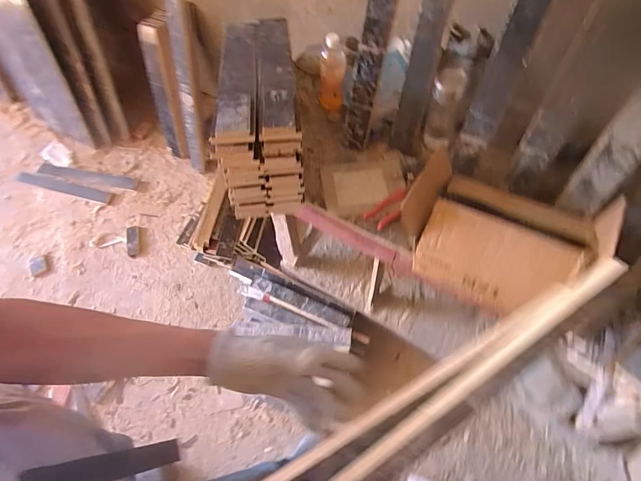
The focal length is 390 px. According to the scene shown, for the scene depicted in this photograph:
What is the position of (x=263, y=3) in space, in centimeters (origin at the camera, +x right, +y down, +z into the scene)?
(-18.5, -76.8, 126.5)

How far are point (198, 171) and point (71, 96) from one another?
2.051 feet

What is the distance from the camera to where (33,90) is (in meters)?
1.765

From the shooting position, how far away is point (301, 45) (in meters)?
1.315

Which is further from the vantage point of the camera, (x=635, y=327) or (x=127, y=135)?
(x=127, y=135)

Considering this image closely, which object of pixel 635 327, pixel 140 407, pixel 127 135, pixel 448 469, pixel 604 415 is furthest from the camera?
pixel 127 135

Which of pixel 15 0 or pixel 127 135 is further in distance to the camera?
pixel 127 135

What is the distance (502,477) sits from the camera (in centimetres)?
118.7

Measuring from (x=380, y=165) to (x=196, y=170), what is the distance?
1073 mm

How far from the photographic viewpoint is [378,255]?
99.6 cm

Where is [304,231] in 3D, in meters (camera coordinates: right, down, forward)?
(-0.053, -0.032, 1.336)

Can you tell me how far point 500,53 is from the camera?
757mm

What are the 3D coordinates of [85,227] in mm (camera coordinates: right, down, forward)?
(-1026, -58, 1707)

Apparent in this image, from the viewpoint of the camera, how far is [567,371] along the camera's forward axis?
1139 mm

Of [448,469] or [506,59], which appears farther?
[448,469]

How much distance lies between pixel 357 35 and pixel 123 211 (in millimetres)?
1214

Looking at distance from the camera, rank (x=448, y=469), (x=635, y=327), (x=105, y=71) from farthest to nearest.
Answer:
(x=105, y=71), (x=448, y=469), (x=635, y=327)

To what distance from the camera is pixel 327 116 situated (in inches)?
44.57

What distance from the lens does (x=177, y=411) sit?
133.9cm

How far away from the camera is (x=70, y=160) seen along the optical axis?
72.79 inches

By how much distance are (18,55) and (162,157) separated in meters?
0.683

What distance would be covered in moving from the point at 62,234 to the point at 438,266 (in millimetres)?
1632

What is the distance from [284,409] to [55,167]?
1527mm
